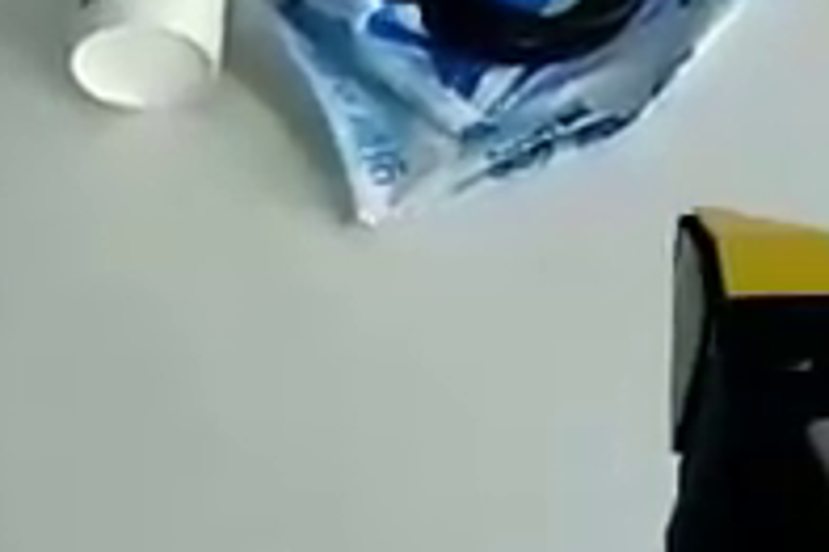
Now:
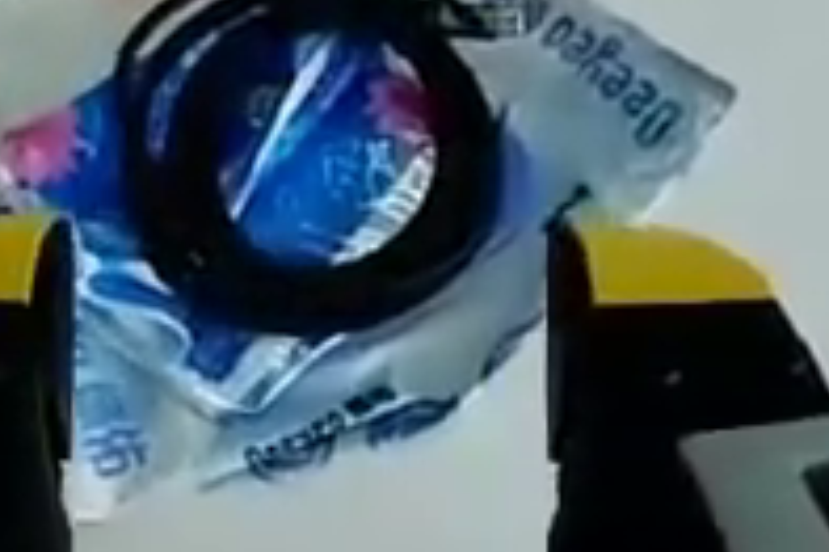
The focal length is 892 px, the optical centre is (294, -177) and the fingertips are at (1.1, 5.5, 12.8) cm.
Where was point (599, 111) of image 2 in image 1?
out of view
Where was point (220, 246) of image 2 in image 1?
[458, 0]
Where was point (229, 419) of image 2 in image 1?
[473, 131]
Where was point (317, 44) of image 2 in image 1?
out of view
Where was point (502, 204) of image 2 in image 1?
out of view
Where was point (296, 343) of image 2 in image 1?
[519, 72]
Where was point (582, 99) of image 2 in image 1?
out of view
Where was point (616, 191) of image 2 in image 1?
out of view
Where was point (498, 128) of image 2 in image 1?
out of view
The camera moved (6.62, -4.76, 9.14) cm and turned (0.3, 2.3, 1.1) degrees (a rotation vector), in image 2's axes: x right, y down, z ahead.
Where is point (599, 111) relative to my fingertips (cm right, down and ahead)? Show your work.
Same point in image 1: out of view, so can't triangulate
Depth by eye ≈ 24.7 cm
Right of the camera ≈ 9.2 cm
Down from the camera ≈ 8.7 cm
From the fingertips = (right, down, depth) − fingertips = (9.2, 8.7, 24.7) − (1.1, 5.5, 12.8) = (8.1, 3.2, 11.9) cm
Between the fingers? no
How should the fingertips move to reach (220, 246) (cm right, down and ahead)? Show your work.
Same point in image 1: (458, 0)
Lens distortion: too large to triangulate
Depth by eye ≈ 20.6 cm
Right of the camera ≈ -1.9 cm
Down from the camera ≈ 10.7 cm
From the fingertips = (right, down, depth) − fingertips = (-1.9, 10.7, 20.6) − (1.1, 5.5, 12.8) = (-3.0, 5.2, 7.8) cm
Between the fingers? no
